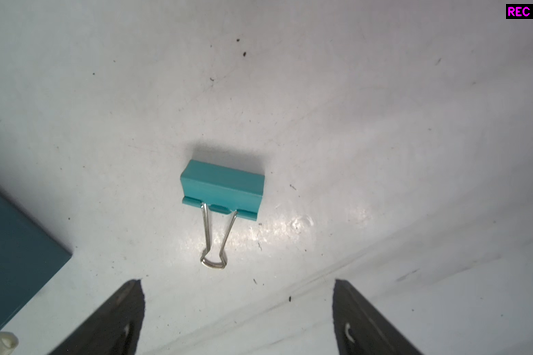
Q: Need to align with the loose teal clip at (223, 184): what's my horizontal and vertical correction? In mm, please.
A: Move the gripper 10 millimetres left and 14 millimetres up.
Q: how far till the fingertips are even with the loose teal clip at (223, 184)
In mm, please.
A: 56 millimetres forward.
